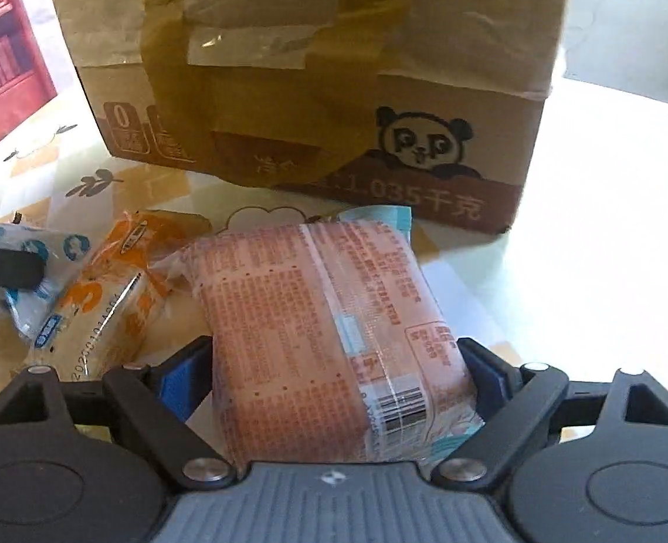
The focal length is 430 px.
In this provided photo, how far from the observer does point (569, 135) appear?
0.923 ft

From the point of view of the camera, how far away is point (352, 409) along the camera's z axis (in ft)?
0.348

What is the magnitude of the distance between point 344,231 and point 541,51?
0.343ft

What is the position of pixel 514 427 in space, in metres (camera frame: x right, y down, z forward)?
(0.032, 0.028, 0.069)

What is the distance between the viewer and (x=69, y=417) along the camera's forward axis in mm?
67

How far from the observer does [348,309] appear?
0.122m

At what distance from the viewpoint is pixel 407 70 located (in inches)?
6.47

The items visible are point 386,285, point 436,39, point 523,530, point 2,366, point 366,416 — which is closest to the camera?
point 523,530

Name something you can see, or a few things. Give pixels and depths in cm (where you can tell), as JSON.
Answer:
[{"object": "blue-and-white snack", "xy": [63, 266]}, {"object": "barcode", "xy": [402, 410], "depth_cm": 10.7}]

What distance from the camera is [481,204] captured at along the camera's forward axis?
208 millimetres

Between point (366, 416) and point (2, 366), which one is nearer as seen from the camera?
point (366, 416)

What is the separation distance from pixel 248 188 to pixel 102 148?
15.5 cm

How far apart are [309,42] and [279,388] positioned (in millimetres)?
141

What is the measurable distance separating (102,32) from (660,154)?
40.0cm

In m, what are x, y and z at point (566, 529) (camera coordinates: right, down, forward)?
(0.029, 0.033, 0.043)

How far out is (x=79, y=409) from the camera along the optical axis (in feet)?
0.263

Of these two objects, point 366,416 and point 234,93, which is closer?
point 366,416

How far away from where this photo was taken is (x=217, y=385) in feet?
0.367
